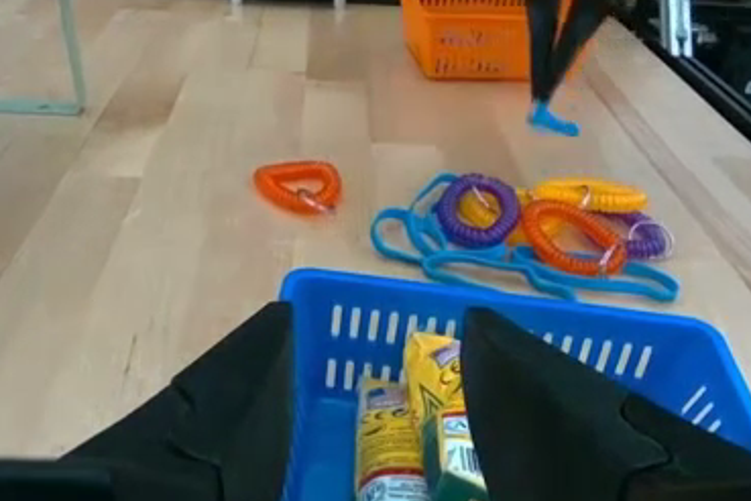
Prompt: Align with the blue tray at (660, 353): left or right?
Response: right

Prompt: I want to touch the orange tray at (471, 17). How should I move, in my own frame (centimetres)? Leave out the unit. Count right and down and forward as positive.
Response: (11.1, -2.9, 43.0)

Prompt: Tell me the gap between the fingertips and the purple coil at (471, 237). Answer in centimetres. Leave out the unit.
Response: 25.1

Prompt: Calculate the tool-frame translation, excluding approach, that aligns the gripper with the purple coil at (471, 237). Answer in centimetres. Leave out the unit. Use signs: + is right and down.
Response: (7.4, 7.3)

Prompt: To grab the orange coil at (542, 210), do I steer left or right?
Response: right

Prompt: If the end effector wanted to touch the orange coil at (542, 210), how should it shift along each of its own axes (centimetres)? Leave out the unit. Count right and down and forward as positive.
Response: (11.7, 6.4, 24.7)

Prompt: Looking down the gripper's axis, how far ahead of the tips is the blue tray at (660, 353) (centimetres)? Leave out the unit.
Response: 11.8

